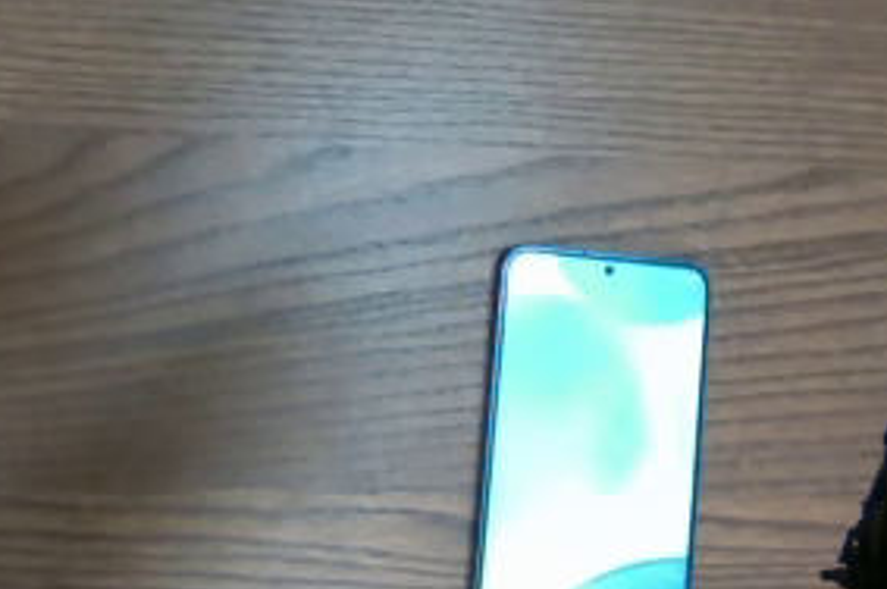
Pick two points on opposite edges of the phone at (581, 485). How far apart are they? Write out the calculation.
Real size ~ 7.5 cm
Edges: (483, 479), (696, 494)
Apparent size = sqrt((696 - 483)**2 + (494 - 479)**2) = 214 px
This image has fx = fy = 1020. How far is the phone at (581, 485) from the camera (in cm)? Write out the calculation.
Distance = focal length * real size / apparent size = 1020 * 7.5 / 214 = 35.7 cm
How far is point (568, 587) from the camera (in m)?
0.344
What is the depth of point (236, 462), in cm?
34.3
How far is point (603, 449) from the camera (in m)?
0.349
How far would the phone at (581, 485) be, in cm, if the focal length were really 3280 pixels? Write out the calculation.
Distance = focal length * real size / apparent size = 3280 * 7.5 / 214 = 115.0 cm
